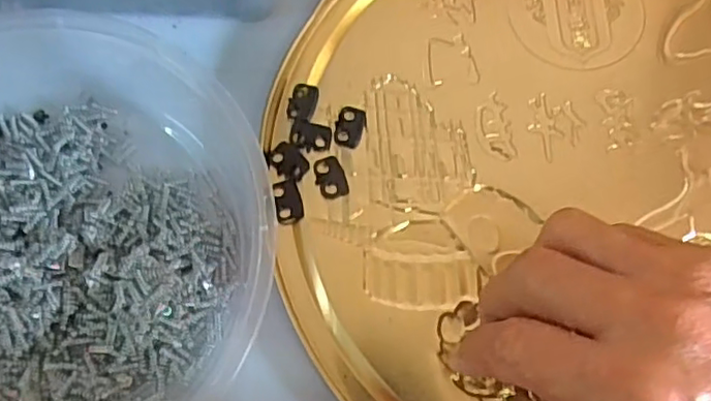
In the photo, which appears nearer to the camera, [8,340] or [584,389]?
[584,389]

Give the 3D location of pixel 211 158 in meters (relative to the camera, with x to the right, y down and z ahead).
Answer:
(-0.064, -0.019, 0.292)

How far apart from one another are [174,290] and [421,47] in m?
0.16

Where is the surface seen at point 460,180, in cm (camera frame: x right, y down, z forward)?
(4.7, -0.9, 29.1)

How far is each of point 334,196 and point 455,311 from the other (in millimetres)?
72

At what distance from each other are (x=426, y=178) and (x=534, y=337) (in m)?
0.10

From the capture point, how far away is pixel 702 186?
28.7 cm

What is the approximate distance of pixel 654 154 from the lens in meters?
0.29

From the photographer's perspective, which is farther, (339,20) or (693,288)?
(339,20)

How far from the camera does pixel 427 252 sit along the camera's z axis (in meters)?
0.28

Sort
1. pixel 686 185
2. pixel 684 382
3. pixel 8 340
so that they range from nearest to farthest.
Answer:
pixel 684 382 < pixel 8 340 < pixel 686 185

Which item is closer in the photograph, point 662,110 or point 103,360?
point 103,360

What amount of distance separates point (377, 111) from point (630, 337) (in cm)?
15.2

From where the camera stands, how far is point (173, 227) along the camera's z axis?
10.84 inches

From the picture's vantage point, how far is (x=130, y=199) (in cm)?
28.0

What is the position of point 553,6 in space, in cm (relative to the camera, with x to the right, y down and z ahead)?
(9.6, -9.4, 31.9)

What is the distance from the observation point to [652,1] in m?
0.32

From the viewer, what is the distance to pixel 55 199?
0.904ft

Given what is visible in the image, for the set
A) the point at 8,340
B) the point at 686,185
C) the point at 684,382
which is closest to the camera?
the point at 684,382

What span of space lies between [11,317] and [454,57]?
21.9 cm

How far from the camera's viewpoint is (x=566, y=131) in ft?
0.98

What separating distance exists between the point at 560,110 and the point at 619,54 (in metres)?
0.04

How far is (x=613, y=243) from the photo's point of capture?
225mm
